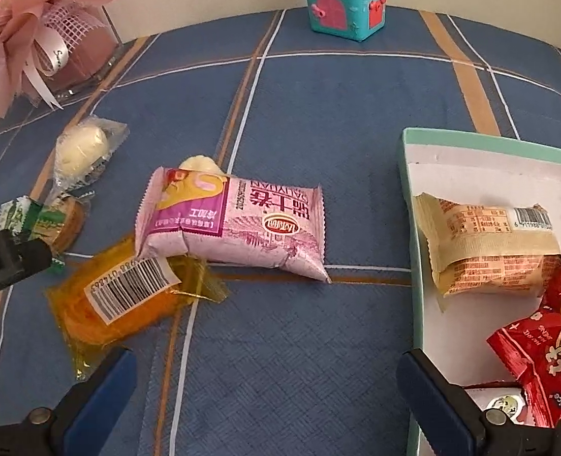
Measure the straight-line distance from the box at (x=513, y=143) to point (x=246, y=364).
a. 36.0 cm b. 22.3 cm c. 58.1 cm d. 93.7 cm
b
I need the actual distance from point (x=173, y=46) to point (x=196, y=369), not the on-screen one.
a. 40.5 cm b. 65.5 cm
a
i need the depth for the box at (x=513, y=143)
a. 30.8 cm b. 9.0 cm c. 16.6 cm
c
Between point (x=320, y=254) and point (x=462, y=54), which is further from where the shot was taken?
a. point (x=462, y=54) b. point (x=320, y=254)
a
From the camera's point of view, is point (x=196, y=369) or point (x=173, y=46) farther away?
a. point (x=173, y=46) b. point (x=196, y=369)
a
distance from camera to point (x=37, y=405)?
a. 9.8 cm b. 14.9 cm
b
